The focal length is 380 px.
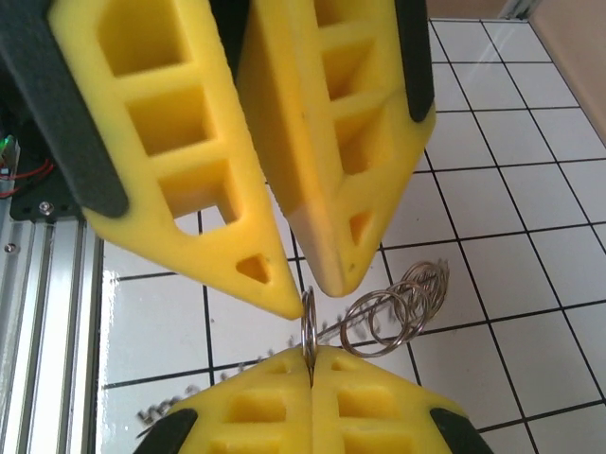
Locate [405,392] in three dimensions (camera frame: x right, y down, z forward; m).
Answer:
(0.019, 0.029, 0.068)

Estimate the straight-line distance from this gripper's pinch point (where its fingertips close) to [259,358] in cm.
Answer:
28.5

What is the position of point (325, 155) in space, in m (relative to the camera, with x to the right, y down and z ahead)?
(0.004, -0.013, 0.065)

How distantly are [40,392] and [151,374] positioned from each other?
92mm

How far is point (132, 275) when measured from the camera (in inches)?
14.78

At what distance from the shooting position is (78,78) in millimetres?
49

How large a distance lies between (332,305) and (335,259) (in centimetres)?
33.1

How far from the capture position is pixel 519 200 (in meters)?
0.493

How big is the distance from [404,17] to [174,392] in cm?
35.5

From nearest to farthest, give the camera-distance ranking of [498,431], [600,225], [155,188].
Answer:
[155,188], [498,431], [600,225]

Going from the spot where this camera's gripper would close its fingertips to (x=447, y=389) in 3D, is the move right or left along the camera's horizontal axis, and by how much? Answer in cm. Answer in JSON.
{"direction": "right", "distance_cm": 14.4}

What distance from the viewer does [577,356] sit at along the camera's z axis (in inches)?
16.20

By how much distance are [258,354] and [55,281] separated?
0.210m

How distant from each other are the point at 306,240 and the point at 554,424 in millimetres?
434

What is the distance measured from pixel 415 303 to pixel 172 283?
25.8cm

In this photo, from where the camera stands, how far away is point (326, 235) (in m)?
0.071

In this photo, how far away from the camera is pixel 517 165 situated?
51.9 centimetres

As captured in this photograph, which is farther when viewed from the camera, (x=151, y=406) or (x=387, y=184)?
(x=151, y=406)

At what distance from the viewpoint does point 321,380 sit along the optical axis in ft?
0.238

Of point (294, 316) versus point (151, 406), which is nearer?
point (294, 316)

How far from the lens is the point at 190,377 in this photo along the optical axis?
34.4cm

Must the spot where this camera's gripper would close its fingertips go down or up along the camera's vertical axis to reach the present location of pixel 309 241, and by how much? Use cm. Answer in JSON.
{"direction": "up", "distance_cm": 3.2}

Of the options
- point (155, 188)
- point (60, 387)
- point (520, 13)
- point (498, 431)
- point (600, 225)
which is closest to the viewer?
point (155, 188)

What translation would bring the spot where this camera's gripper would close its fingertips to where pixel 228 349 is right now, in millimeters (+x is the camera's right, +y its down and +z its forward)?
(-73, 80, 267)

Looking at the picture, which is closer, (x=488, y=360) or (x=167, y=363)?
(x=167, y=363)

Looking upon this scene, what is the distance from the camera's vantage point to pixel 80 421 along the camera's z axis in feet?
1.038

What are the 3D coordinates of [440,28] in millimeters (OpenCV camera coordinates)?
(234, -342, 627)
